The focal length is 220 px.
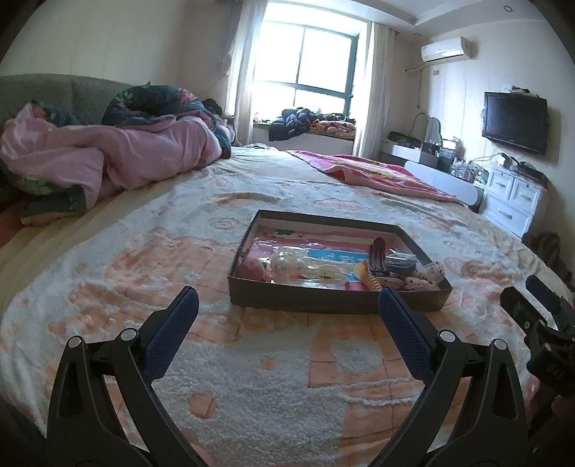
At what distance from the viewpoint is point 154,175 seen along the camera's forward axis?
0.627 m

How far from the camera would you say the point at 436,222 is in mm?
596

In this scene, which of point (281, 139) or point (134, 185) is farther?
point (281, 139)

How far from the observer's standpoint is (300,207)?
1.918 ft

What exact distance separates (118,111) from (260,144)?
193.2 cm

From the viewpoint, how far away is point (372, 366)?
0.175 m

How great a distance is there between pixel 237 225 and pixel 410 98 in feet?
11.158

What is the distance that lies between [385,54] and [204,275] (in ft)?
11.416

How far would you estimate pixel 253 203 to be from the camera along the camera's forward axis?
0.571m

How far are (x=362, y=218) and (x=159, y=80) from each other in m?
2.582

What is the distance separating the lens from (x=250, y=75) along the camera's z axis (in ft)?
7.185

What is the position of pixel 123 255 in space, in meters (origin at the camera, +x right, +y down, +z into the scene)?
(-0.269, 0.043, 0.290)

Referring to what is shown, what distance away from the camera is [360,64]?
253.0 cm

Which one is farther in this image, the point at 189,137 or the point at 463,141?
the point at 463,141

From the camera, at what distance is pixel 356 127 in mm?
2765

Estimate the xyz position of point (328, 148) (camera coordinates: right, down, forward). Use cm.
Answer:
(55.8, -108.3, 282.6)

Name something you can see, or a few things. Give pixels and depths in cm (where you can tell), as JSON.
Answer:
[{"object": "dark hair clip", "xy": [377, 253], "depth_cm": 37.0}, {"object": "orange spiral tie", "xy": [372, 280]}, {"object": "pink quilt", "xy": [119, 158], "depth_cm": 49.4}, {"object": "clear plastic bag", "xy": [309, 268]}, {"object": "small dark box", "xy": [401, 262], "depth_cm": 29.6}, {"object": "shallow dark cardboard tray", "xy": [323, 300], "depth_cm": 23.9}]

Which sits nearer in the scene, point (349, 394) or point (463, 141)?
point (349, 394)
